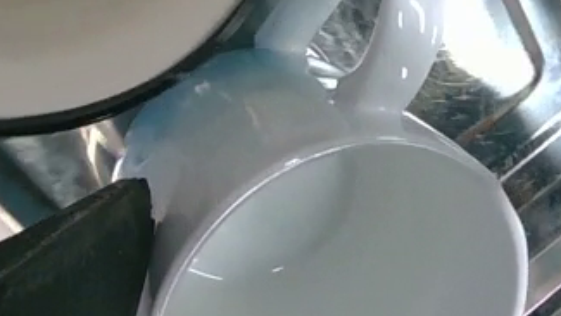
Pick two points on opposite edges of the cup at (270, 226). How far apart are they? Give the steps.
Real size ≈ 6.4 cm
Edge pixels: (153, 260), (480, 167)
Apparent size = sqrt((480 - 153)^2 + (260 - 167)^2) = 340 px
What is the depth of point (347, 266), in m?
0.185
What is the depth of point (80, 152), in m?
0.212
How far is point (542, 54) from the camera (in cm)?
26.8
